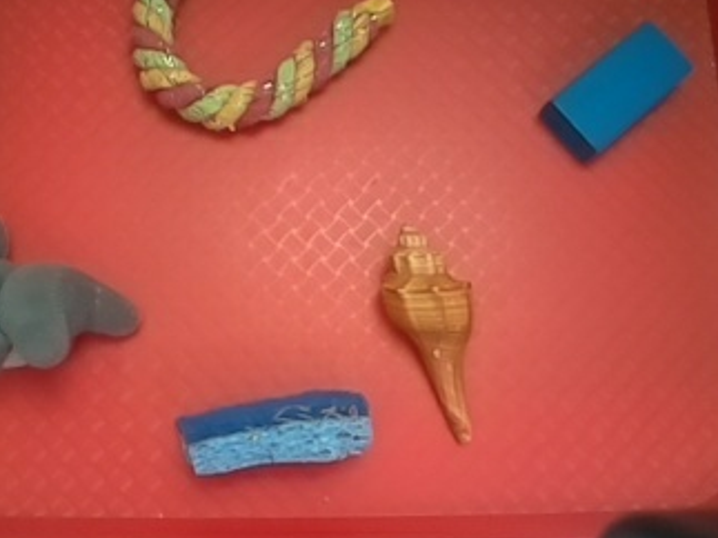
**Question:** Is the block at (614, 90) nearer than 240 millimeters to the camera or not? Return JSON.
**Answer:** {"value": false}

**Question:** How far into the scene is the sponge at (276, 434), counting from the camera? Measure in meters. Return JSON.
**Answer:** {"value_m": 0.272}

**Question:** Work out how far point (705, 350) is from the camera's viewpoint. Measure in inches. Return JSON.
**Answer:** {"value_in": 12.3}

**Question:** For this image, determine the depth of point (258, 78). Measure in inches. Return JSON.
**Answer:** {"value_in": 12.5}

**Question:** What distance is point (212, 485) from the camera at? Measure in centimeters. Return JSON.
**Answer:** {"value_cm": 28.3}

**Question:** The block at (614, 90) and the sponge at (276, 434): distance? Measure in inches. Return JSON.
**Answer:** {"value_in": 7.9}

